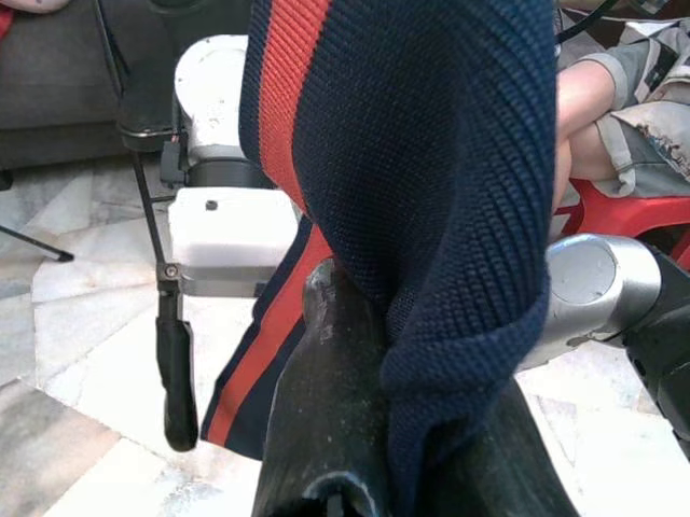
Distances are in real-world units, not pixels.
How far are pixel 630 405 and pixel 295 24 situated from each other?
114.7 cm

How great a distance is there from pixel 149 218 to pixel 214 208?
1.06 m

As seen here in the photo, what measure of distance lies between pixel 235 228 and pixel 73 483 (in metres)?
0.94

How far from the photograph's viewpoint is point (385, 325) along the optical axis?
0.224ft

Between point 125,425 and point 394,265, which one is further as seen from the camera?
point 125,425

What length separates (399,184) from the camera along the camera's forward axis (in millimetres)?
63

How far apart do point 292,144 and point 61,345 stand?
1174 mm

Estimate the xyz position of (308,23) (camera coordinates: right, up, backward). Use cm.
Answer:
(-0.6, 3.5, -6.4)

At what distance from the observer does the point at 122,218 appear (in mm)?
1280

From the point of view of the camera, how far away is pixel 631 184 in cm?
77.9

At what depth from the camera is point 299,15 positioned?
64mm

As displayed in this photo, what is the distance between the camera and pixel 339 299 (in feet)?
0.23

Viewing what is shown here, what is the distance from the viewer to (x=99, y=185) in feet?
4.48

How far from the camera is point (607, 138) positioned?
77.5 cm

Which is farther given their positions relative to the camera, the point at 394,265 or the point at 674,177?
the point at 674,177

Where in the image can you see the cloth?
[453,162]

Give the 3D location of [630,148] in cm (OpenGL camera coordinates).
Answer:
(50.1, 20.1, -76.6)

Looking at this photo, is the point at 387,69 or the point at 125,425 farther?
the point at 125,425
